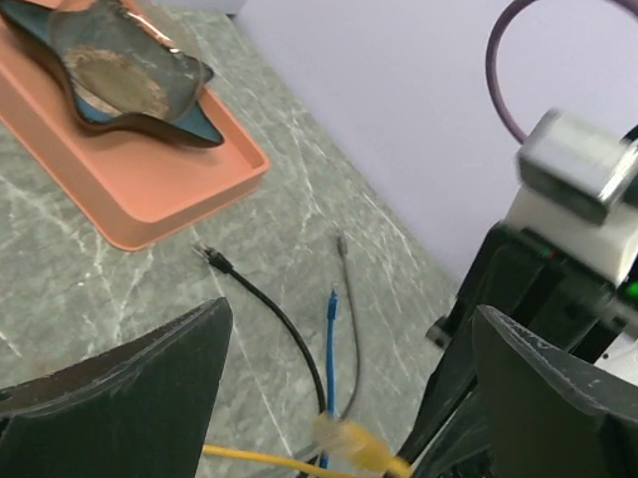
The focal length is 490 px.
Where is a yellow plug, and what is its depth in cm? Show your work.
Pixel: (346, 440)
Opposite edges: (354, 464), (370, 433)
Size in pixels = sqrt((370 - 354)^2 + (464 - 433)^2) = 35 px
Real size: about 1.1 cm
Depth = focal length * real size / size in pixels = 490 * 1.1 / 35 = 15.4 cm
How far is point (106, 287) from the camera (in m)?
0.400
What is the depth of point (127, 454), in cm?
8.9
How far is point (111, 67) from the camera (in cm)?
51.3
